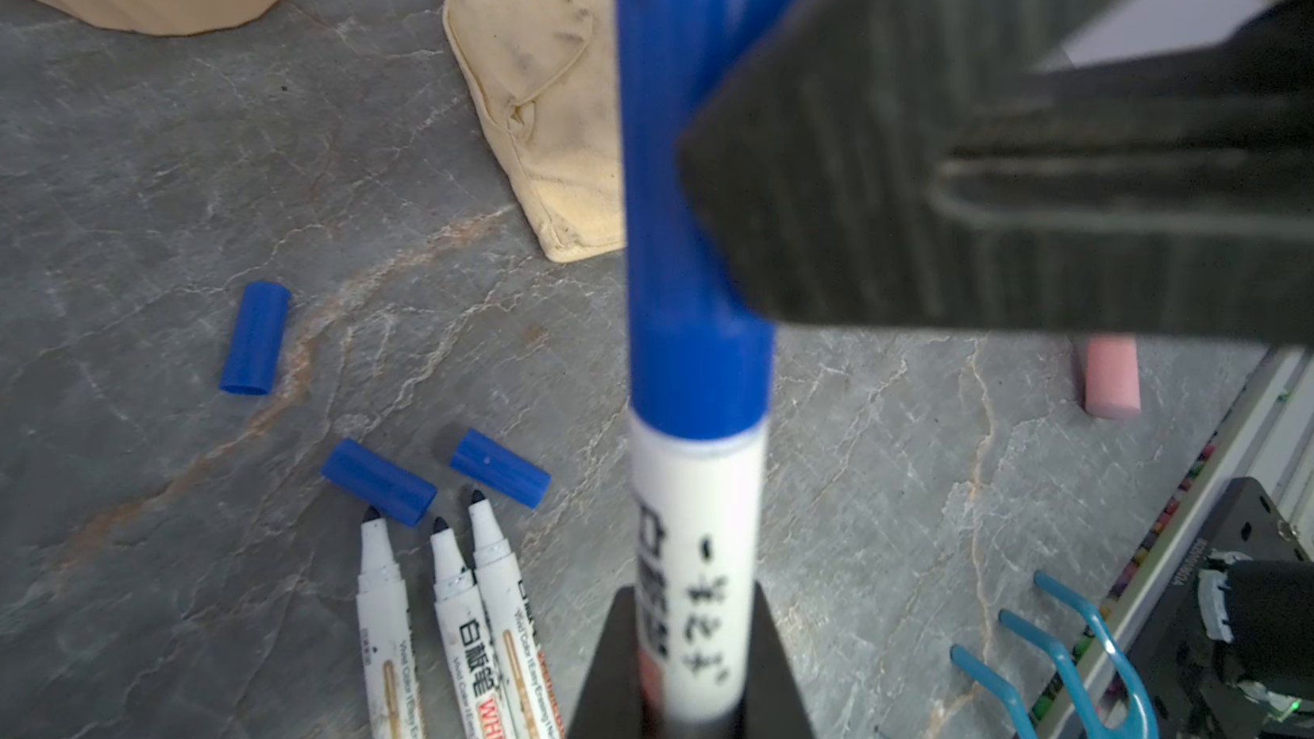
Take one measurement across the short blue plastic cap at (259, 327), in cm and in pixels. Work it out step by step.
Physical span ≈ 3.6 cm
Edges: (243, 394), (271, 282)
Span in the image = √((271 − 243)² + (394 − 282)²) = 115 px
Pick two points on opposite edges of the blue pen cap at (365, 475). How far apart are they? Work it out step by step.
Physical span ≈ 3.5 cm
Edges: (329, 455), (426, 510)
Span in the image = √((426 − 329)² + (510 − 455)²) = 112 px
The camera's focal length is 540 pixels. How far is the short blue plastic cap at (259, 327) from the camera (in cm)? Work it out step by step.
Depth = focal length × physical span ÷ span in the image = 540 × 3.6 ÷ 115 = 16.9 cm
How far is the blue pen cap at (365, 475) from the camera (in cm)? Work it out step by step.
Depth = focal length × physical span ÷ span in the image = 540 × 3.5 ÷ 112 = 16.9 cm
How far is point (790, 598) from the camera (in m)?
0.22
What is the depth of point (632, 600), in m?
0.09
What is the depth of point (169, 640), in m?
0.15
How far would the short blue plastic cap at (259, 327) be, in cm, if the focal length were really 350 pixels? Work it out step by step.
Depth = focal length × physical span ÷ span in the image = 350 × 3.6 ÷ 115 = 11.0 cm
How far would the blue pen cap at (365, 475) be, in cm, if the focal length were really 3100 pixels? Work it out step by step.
Depth = focal length × physical span ÷ span in the image = 3100 × 3.5 ÷ 112 = 96.9 cm
